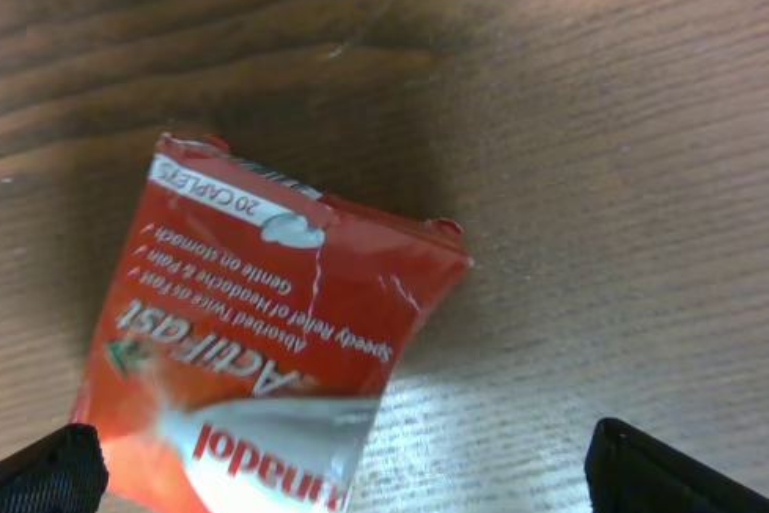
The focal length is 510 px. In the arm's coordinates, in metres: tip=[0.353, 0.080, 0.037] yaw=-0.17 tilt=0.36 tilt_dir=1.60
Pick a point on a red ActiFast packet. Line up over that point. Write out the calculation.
Red ActiFast packet: pixel (282, 284)
Spot straight below the gripper: (331, 428)
Gap right in the image ≈ -0.010 m
Gap up in the image ≈ 0.029 m
Image right, in the arm's axes = (cos(yaw), sin(yaw)) = (cos(-0.17), sin(-0.17)) = (0.986, -0.169)
Image up, in the arm's axes = (-sin(yaw), cos(yaw)) = (0.169, 0.986)
Move = gap right * image right + gap up * image up = -0.010 * (0.986, -0.169) + 0.029 * (0.169, 0.986) = (-0.005, 0.030) m
Goal = tip + move = (0.353, 0.080) + (-0.005, 0.030) = (0.348, 0.110) m
Length of the move = sqrt((-0.005)^2 + 0.030^2) = 0.030 m
Lined up already (within 0.02 m)? 0.030 >= 0.02, so no
